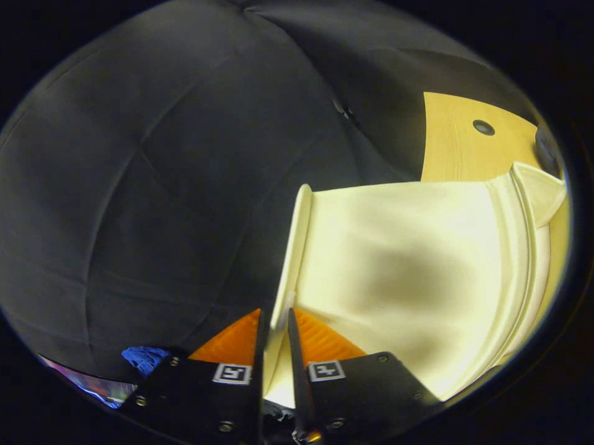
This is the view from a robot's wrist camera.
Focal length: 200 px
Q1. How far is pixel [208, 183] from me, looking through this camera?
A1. 0.42 metres

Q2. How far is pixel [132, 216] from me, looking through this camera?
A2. 0.31 metres

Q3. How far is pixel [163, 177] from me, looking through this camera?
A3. 0.34 metres

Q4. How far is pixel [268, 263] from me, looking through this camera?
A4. 0.64 metres

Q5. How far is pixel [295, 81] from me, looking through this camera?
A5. 0.44 metres

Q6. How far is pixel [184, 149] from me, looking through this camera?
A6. 0.35 metres

